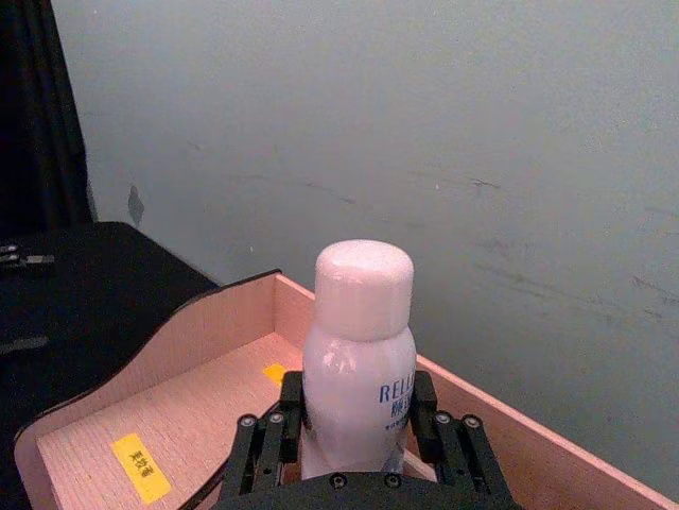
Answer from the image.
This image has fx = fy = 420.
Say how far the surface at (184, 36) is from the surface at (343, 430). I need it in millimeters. roughly 506 millimeters
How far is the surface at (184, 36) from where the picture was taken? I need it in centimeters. It's 48.9 centimeters away.
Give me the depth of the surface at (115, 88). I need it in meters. The surface at (115, 88) sits about 0.657 meters away.
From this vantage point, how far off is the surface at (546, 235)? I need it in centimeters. I'd estimate 27.0 centimeters.
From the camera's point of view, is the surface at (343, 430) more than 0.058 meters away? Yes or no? Yes.
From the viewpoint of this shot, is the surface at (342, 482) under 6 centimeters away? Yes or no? No.
